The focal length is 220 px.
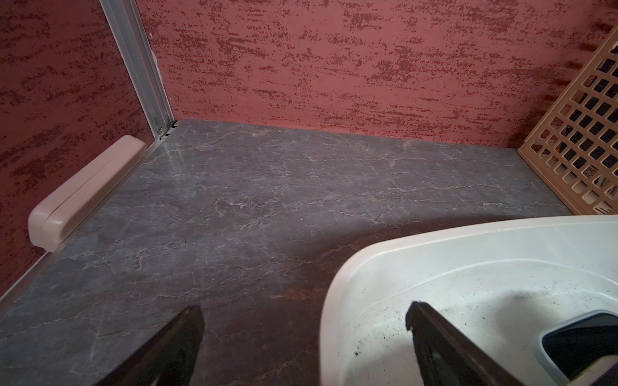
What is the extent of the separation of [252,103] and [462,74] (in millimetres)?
380

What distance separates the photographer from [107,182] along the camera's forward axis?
0.264m

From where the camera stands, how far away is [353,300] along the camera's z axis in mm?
151

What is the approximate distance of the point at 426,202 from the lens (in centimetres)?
29.9

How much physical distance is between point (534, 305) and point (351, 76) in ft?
1.217

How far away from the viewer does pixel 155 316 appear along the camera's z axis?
0.579 ft

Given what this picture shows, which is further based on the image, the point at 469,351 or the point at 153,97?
the point at 153,97

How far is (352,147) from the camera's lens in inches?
15.22

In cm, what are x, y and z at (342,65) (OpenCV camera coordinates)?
(6.3, -20.3, 37.4)

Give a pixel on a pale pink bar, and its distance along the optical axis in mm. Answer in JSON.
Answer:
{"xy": [84, 187], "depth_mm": 250}

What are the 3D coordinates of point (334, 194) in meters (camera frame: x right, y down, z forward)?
(0.038, 0.004, 0.297)

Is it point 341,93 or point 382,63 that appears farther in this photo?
point 341,93

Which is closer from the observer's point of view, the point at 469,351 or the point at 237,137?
the point at 469,351

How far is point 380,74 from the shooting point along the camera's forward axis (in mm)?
380

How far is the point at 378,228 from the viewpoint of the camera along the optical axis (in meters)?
0.260

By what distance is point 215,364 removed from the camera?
15.7 centimetres

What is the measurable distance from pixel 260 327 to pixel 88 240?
0.198m

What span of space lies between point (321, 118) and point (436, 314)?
0.398 m
